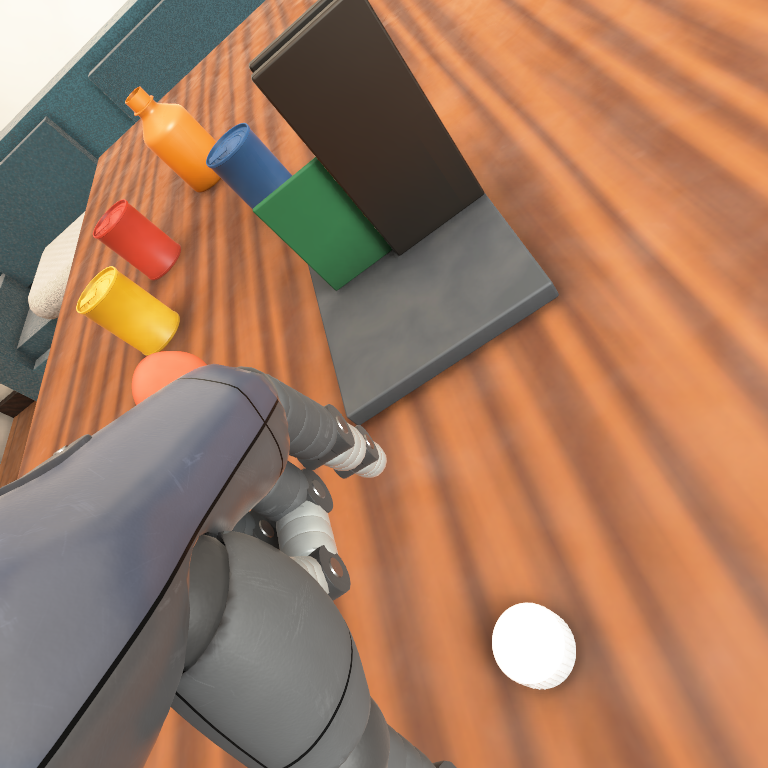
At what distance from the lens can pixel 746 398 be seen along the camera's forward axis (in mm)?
273

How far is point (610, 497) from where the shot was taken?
0.938 feet

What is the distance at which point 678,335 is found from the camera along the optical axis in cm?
30.9

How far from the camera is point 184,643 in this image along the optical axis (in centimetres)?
8.3

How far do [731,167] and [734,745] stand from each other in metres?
0.299

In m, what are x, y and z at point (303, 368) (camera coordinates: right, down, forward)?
(-0.066, -0.013, 0.480)

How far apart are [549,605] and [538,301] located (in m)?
0.180

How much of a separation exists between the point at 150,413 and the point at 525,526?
235 millimetres

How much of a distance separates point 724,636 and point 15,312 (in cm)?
235.7

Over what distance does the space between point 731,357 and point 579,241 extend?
0.130m

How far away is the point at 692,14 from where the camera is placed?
430 millimetres

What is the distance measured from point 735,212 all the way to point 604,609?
22.9 cm

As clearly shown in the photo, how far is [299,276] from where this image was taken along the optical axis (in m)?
0.557

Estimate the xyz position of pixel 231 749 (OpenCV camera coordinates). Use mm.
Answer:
(-25, 60, 97)

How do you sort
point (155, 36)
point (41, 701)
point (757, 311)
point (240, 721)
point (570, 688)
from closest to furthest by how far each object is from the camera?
point (41, 701) < point (240, 721) < point (570, 688) < point (757, 311) < point (155, 36)

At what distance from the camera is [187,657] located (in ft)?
0.292

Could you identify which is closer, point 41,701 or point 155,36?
point 41,701

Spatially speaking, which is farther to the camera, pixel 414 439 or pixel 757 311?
pixel 414 439

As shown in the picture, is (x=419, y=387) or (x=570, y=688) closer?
(x=570, y=688)

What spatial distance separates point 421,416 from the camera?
0.381 m

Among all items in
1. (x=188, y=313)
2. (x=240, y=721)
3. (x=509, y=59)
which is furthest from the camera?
(x=188, y=313)

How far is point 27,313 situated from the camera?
2113 mm

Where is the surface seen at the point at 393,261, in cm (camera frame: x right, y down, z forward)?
(0.7, -9.6, 45.9)
